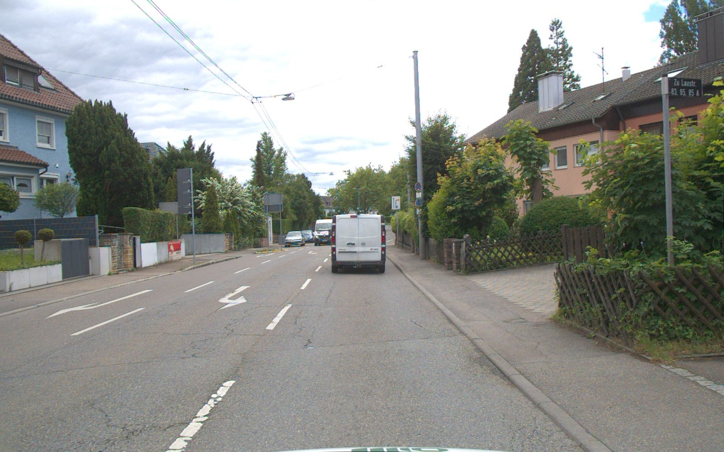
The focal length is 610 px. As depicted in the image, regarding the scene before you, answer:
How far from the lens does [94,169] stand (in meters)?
28.3

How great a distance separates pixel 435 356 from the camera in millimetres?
7308

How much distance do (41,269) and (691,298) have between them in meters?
17.4

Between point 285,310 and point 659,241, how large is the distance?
649 centimetres

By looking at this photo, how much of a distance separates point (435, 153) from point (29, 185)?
18.7m

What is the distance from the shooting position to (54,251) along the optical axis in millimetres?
19340

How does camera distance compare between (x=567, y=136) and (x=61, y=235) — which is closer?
(x=61, y=235)

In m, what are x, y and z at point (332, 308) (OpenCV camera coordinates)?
(-0.67, 1.57, 11.60)

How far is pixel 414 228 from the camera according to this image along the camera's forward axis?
30134 mm

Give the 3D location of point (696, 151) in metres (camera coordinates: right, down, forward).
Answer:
(4.46, -0.91, 8.26)

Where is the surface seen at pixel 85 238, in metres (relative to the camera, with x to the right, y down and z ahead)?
(-10.01, 0.54, 21.62)

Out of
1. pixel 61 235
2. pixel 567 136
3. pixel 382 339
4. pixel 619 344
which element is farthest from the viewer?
pixel 567 136

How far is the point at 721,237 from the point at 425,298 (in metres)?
6.38

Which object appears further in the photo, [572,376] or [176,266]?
[176,266]

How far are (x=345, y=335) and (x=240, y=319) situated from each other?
246 cm

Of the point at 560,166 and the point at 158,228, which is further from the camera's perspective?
the point at 560,166

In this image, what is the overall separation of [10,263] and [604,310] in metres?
17.1

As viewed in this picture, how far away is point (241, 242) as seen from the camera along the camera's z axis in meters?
46.6

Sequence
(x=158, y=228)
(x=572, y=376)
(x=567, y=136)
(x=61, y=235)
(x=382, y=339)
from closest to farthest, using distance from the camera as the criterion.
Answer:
(x=572, y=376) → (x=382, y=339) → (x=61, y=235) → (x=158, y=228) → (x=567, y=136)

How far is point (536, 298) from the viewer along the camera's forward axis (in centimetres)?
1197

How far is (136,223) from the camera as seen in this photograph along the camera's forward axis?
25.3m

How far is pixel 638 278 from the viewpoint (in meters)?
6.91

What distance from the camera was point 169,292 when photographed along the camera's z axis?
15469mm
